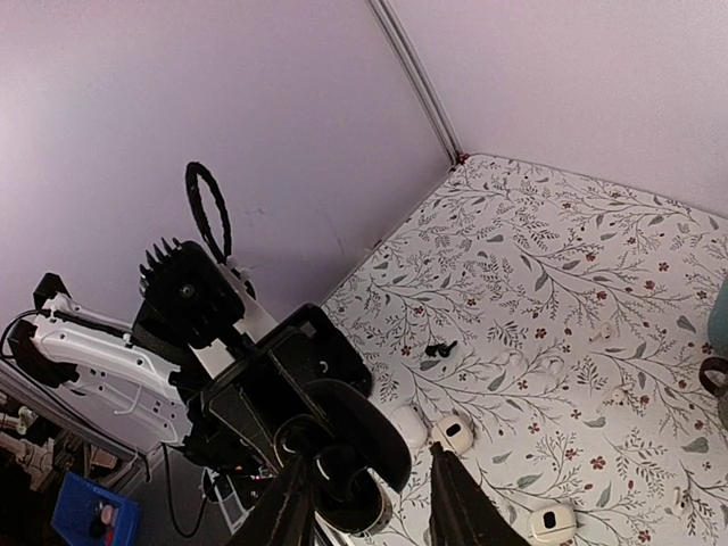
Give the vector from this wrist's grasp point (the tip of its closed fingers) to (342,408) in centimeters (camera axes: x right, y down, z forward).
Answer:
(-0.9, -0.6, 3.3)

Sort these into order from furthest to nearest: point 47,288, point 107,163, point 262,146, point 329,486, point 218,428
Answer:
point 262,146 → point 107,163 → point 47,288 → point 218,428 → point 329,486

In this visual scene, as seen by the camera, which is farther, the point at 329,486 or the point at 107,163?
the point at 107,163

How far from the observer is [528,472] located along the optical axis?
1.256ft

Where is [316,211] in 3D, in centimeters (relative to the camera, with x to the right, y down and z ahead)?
(-9.8, -12.1, 77.1)

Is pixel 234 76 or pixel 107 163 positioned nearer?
pixel 107 163

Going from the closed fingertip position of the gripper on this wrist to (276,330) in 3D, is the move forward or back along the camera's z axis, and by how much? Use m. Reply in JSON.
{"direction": "forward", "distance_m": 0.125}

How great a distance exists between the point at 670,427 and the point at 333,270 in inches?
27.06

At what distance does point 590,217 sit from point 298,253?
55.5cm

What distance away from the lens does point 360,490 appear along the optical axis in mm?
119

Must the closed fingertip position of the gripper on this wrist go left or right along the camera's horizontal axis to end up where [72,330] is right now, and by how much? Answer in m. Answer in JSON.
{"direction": "left", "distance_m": 0.287}

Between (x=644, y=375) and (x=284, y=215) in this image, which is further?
(x=284, y=215)

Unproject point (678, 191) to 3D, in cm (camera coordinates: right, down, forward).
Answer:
(50.5, -12.8, 47.6)

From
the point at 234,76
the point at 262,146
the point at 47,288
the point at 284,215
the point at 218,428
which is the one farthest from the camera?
the point at 284,215

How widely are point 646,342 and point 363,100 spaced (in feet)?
2.170

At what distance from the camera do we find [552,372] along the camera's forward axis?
1.472 ft

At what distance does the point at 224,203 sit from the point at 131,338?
39.8 cm

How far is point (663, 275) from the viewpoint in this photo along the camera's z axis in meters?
0.435

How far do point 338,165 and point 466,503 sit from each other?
29.36 inches

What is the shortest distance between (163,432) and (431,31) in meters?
0.824

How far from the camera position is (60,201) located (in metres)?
0.494

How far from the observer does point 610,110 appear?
19.27 inches

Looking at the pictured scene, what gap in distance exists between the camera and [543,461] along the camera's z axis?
1.257 feet

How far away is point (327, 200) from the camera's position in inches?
30.50

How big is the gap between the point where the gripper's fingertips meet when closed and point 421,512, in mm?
407

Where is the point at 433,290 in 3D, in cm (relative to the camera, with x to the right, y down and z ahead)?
(11.5, 3.3, 64.7)

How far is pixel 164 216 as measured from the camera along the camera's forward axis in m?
0.607
